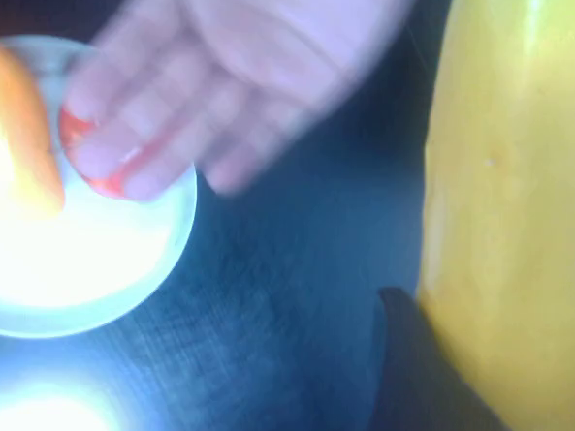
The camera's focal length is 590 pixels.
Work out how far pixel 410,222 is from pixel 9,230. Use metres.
About 0.326 metres.
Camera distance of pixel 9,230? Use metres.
Close to 0.367 metres.
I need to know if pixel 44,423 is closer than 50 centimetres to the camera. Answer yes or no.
yes
